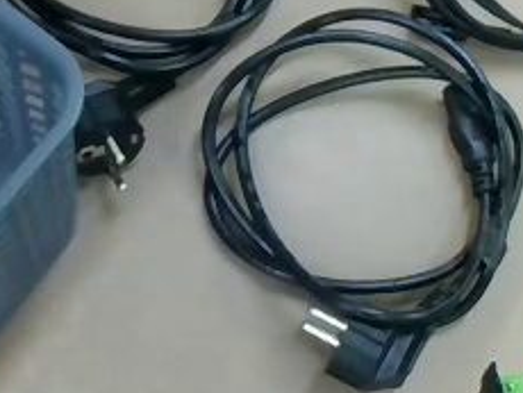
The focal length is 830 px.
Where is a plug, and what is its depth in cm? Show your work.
Location: (374, 360)
Opposite edges: (354, 387), (366, 325)
Span in pixels = √((366 - 354)² + (387 - 325)²) = 63 px
Real span ≈ 2.8 cm
Distance from the camera = focal length · real span / span in pixels = 830 · 2.8 / 63 = 36.9 cm
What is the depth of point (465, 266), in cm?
37.9
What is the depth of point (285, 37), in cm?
40.5
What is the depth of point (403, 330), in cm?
35.2
